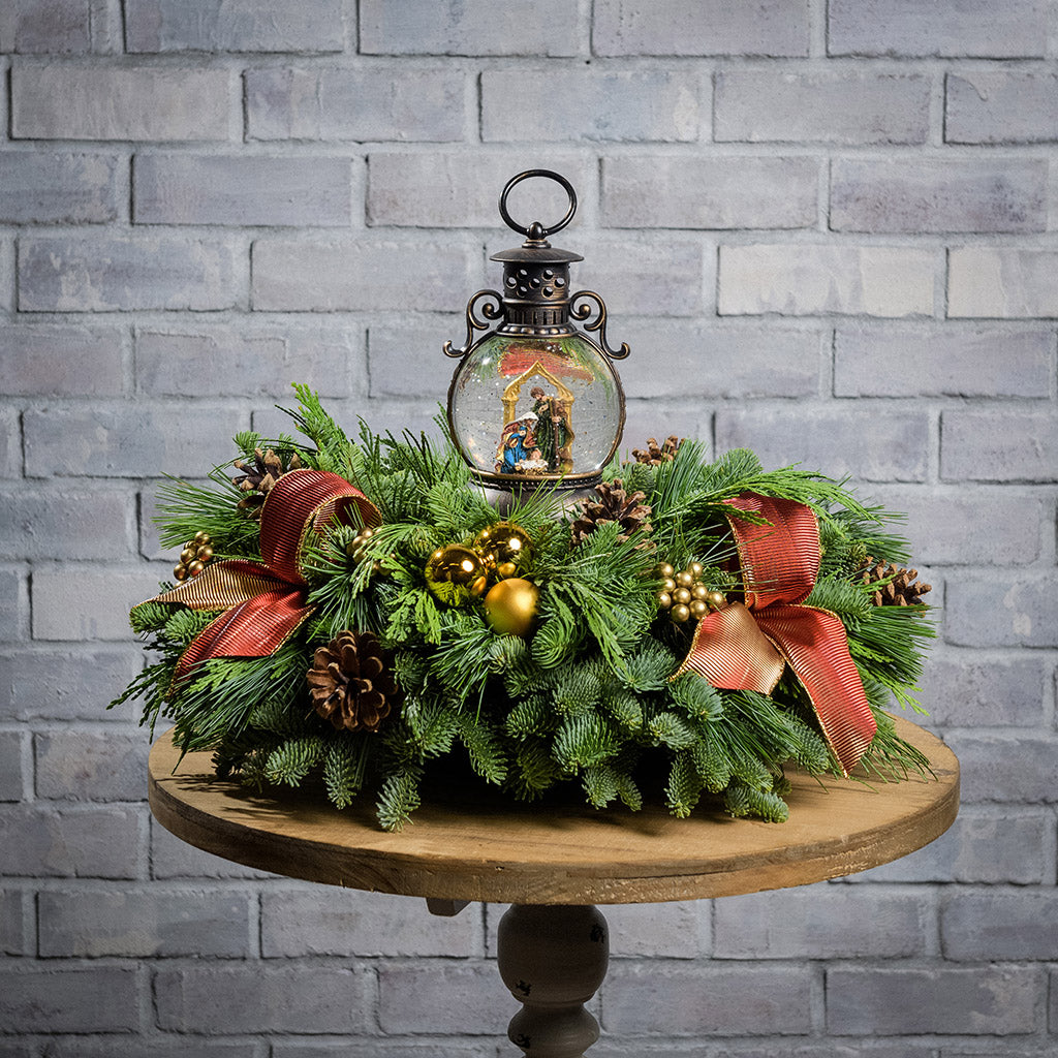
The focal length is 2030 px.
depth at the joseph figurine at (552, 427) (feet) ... 5
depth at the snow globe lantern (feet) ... 5
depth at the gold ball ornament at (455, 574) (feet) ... 5
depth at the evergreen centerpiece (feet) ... 5
